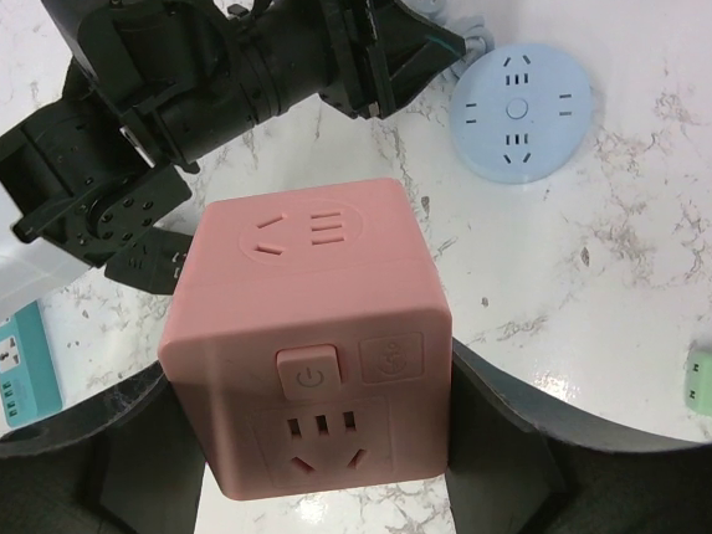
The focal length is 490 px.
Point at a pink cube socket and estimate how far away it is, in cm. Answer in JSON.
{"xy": [305, 352], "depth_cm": 9.8}
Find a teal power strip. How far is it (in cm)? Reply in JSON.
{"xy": [18, 340], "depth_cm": 52.6}
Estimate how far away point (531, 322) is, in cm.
37.2
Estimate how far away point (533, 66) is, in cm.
35.6
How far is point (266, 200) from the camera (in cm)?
14.0
